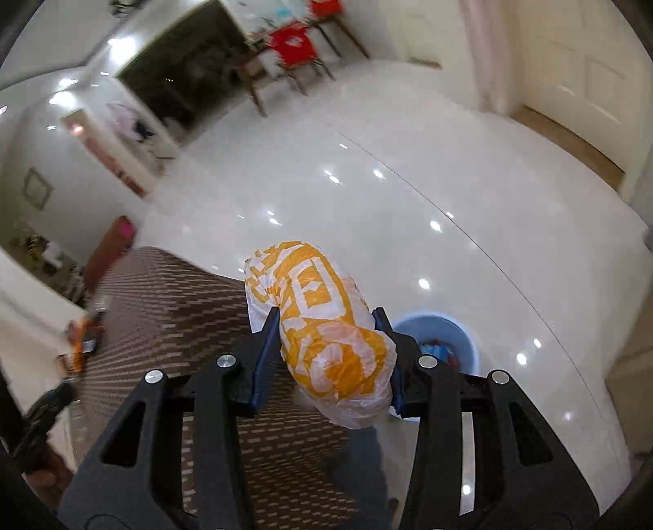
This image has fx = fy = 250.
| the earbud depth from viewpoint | No earbud in this image. |
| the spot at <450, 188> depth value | 0.98 meters. |
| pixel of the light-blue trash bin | <453, 338> |
